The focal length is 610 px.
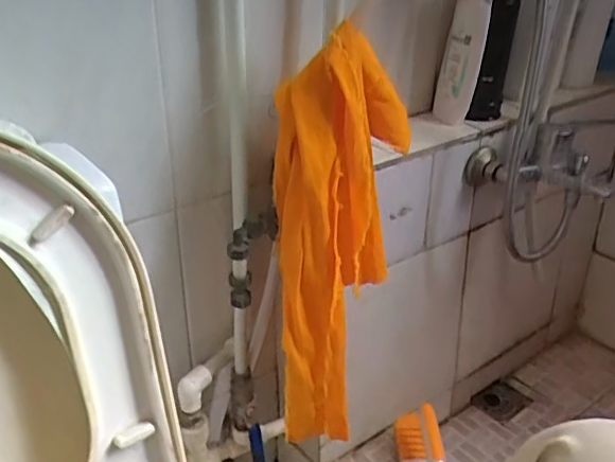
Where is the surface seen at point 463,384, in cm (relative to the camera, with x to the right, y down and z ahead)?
(27.6, 27.0, 107.1)

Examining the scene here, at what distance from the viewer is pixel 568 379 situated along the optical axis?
1.153 m

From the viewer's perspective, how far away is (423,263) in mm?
878

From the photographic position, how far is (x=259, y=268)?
0.729 m

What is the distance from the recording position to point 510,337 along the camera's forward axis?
111.8cm

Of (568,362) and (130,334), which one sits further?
(568,362)

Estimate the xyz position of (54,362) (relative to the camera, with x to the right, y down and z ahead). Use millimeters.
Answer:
(-194, 101, 466)

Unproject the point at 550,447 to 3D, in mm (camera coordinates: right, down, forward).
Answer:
(154, 137, 384)

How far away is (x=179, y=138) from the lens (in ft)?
2.165

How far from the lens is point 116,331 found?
0.484 meters

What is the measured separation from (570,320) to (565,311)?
0.030 meters

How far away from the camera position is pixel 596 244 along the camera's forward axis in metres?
1.082

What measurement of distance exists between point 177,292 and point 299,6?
0.370 meters

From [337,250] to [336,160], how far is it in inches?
4.24

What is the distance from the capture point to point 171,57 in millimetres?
619

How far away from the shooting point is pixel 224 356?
0.790 metres

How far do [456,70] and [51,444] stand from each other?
0.686 meters

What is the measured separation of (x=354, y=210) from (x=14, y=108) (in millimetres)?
349

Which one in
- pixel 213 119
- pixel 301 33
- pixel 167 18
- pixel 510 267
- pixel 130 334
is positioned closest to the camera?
pixel 130 334

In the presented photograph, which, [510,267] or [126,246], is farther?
[510,267]

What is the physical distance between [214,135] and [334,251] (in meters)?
0.186

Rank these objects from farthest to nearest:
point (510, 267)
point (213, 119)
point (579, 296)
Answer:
point (579, 296) → point (510, 267) → point (213, 119)

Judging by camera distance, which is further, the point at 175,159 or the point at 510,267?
the point at 510,267
